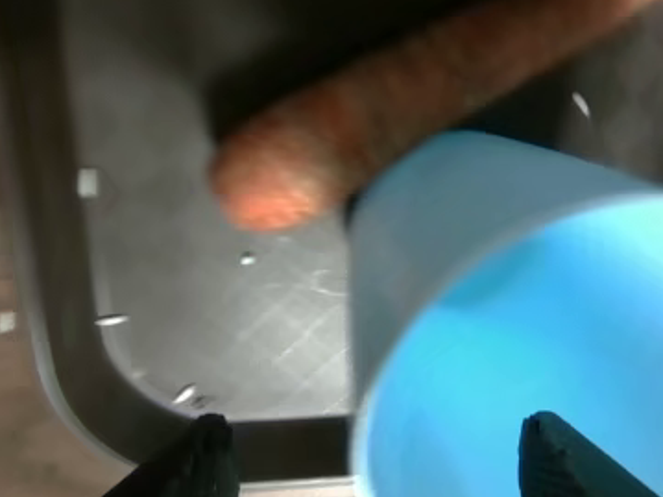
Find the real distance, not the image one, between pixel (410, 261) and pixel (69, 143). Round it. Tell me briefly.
They're about 10 centimetres apart.
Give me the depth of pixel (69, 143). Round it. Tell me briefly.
Around 15 centimetres.
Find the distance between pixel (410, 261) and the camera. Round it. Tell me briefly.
About 9 centimetres.
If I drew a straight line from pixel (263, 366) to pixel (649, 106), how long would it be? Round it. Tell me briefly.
Just about 13 centimetres.
